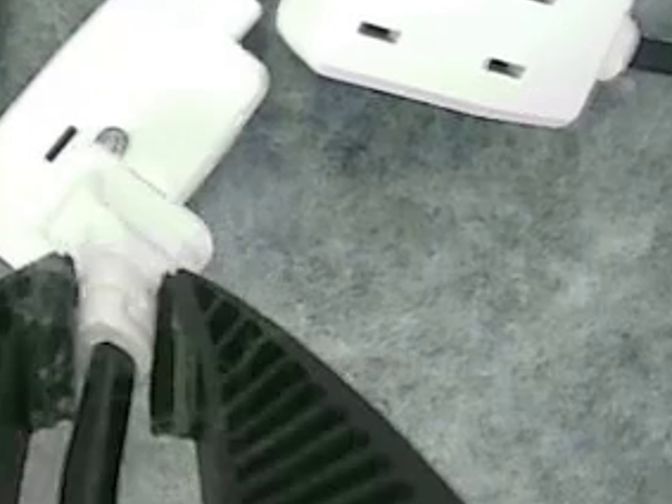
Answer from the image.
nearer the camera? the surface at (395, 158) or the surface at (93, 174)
Of the surface at (93, 174) and the surface at (395, 158), the one nearer the lens is the surface at (93, 174).
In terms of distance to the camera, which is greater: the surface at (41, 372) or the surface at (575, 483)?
Comparing how far the surface at (41, 372) and the surface at (575, 483) are from the camera, the farther is the surface at (575, 483).
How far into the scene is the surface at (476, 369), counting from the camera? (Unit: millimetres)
In camera coordinates, the surface at (476, 369) has a depth of 208 mm.
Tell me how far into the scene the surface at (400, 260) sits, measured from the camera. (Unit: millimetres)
In camera coordinates, the surface at (400, 260) has a depth of 198 mm.
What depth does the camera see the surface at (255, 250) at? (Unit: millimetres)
From the viewpoint of this photo, the surface at (255, 250) is 192 mm away.
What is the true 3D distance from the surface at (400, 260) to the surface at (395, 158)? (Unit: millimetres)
The estimated distance from the surface at (395, 158) to the surface at (400, 260) is 19 mm.
